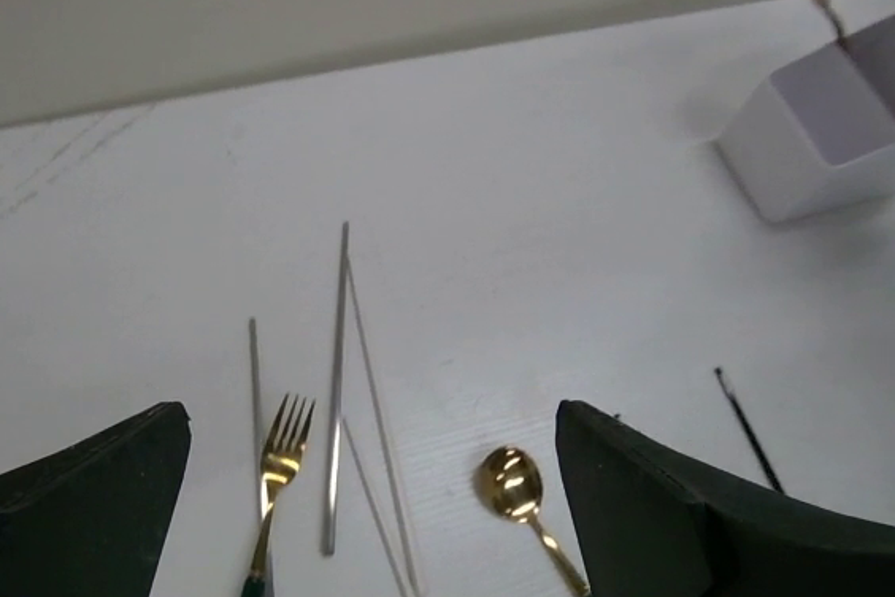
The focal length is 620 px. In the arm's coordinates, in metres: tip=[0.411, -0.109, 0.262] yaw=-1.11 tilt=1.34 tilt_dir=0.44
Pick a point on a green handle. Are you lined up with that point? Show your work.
Green handle: pixel (278, 473)
Spot straight below the gripper: (346, 553)
Gap right in the image ~ -0.043 m
Gap up in the image ~ 0.047 m
Image right, in the arm's axes = (cos(yaw), sin(yaw)) = (cos(-1.11), sin(-1.11)) = (0.445, -0.896)
Image up, in the arm's axes = (-sin(yaw), cos(yaw)) = (0.896, 0.445)
Move = gap right * image right + gap up * image up = -0.043 * (0.445, -0.896) + 0.047 * (0.896, 0.445) = (0.023, 0.059) m
Goal = tip + move = (0.411, -0.109) + (0.023, 0.059) = (0.434, -0.050) m
Distance to move = sqrt(0.023**2 + 0.059**2) = 0.063 m
Lined up (within 0.02 m)? 0.063 >= 0.02, so no
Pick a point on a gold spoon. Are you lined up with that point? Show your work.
Gold spoon: pixel (511, 485)
Spot straight below the gripper: (346, 553)
Gap right in the image ~ 0.101 m
Gap up in the image ~ 0.039 m
Image right, in the arm's axes = (cos(yaw), sin(yaw)) = (cos(-1.11), sin(-1.11)) = (0.445, -0.896)
Image up, in the arm's axes = (-sin(yaw), cos(yaw)) = (0.896, 0.445)
Move = gap right * image right + gap up * image up = 0.101 * (0.445, -0.896) + 0.039 * (0.896, 0.445) = (0.080, -0.073) m
Goal = tip + move = (0.411, -0.109) + (0.080, -0.073) = (0.491, -0.182) m
Distance to move = sqrt(0.080**2 + (-0.073)**2) = 0.108 m
Lined up (within 0.02 m)? 0.108 >= 0.02, so no
